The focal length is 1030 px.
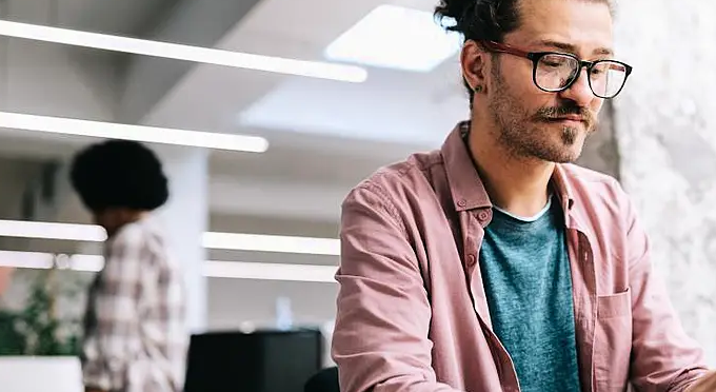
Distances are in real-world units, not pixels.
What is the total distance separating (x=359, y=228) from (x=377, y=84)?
6.79 m

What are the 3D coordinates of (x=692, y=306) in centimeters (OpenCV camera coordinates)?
(66, 22, 200)

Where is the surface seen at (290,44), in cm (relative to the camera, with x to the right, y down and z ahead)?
(-38, -84, 575)

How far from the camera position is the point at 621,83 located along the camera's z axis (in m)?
1.38

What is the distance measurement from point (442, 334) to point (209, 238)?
11320mm

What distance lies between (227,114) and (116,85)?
1167 millimetres

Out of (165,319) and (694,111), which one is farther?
(165,319)

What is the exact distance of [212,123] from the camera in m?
7.21

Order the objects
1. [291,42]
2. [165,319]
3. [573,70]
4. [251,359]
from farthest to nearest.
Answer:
[291,42]
[251,359]
[165,319]
[573,70]

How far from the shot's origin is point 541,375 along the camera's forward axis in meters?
1.32

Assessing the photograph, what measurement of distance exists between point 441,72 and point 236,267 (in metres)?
7.51

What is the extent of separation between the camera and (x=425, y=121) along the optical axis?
842 cm

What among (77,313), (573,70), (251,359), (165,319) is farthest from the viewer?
(77,313)

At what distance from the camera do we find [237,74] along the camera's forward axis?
20.1 feet

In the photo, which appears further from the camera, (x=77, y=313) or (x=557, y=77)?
(x=77, y=313)

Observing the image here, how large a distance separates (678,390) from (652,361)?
0.20ft

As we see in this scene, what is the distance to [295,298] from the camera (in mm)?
15461

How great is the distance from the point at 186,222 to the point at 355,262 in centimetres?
669

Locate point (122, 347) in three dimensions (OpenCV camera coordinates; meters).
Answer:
(-0.56, 0.36, 2.47)

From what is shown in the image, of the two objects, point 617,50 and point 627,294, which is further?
point 617,50

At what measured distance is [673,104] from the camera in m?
2.09

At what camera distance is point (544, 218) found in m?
1.41

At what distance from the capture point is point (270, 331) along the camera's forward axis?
3.87 m
